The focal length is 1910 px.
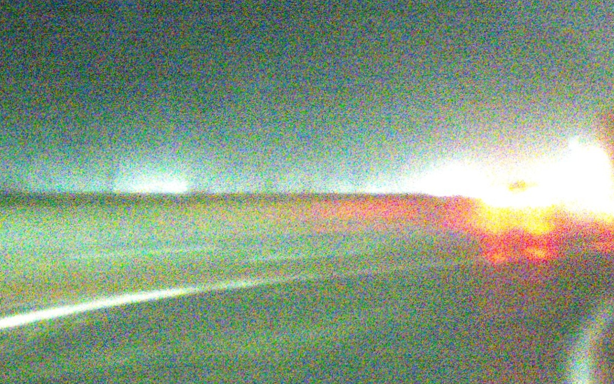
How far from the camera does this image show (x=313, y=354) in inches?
620

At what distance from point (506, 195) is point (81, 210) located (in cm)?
2411

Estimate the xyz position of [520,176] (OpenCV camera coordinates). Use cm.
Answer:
(739, -54, 6635)

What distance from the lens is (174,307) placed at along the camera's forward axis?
21965mm

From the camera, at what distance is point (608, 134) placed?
66.9 meters

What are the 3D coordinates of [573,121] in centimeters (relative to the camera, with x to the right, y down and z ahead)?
(932, -244, 6713)

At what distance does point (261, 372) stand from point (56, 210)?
3048 cm

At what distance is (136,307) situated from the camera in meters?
20.8

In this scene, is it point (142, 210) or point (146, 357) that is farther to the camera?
point (142, 210)

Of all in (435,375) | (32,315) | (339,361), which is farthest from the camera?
(32,315)

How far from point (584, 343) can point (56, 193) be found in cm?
3176

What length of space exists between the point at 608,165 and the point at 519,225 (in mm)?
3943

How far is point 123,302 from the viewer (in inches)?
824

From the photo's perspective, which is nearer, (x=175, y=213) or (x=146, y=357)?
(x=146, y=357)

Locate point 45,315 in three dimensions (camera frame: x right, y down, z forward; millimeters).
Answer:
(-2571, 1202, 18731)

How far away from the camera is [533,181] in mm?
66217

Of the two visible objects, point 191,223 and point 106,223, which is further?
point 191,223

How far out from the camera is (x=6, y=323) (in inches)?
702

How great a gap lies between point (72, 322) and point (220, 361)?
4159mm

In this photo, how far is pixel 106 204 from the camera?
46972 mm

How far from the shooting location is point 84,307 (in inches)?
779

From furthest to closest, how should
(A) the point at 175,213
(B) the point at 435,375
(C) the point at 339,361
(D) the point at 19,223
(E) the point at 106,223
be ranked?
1. (A) the point at 175,213
2. (E) the point at 106,223
3. (D) the point at 19,223
4. (C) the point at 339,361
5. (B) the point at 435,375

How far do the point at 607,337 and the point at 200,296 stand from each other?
5.96m
